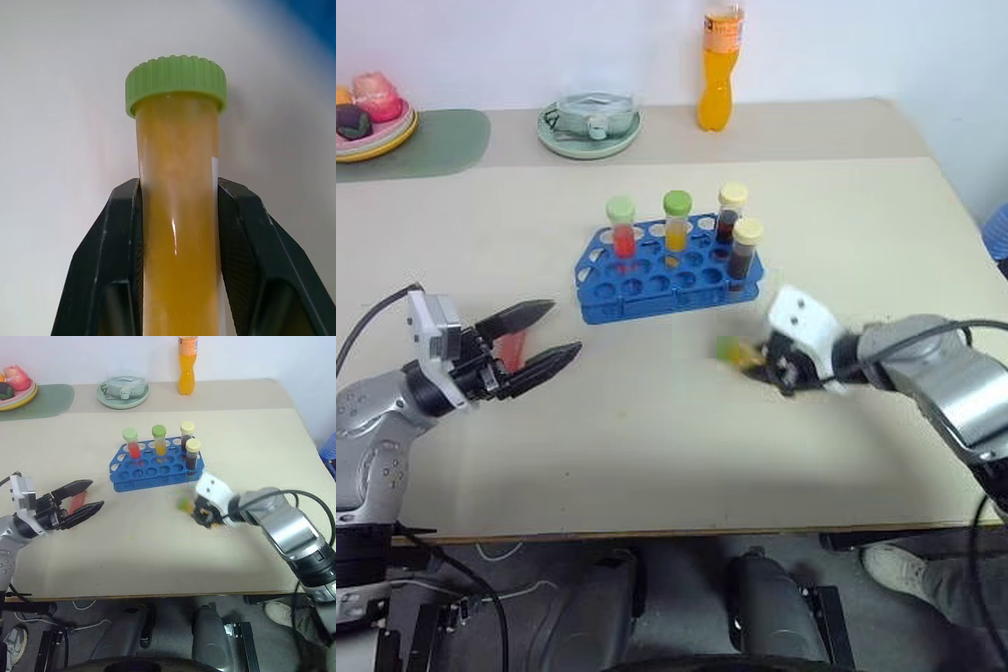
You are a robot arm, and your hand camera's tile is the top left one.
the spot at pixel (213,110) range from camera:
0.090 meters
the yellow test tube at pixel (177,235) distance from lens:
0.080 meters
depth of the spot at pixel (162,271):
0.081 meters
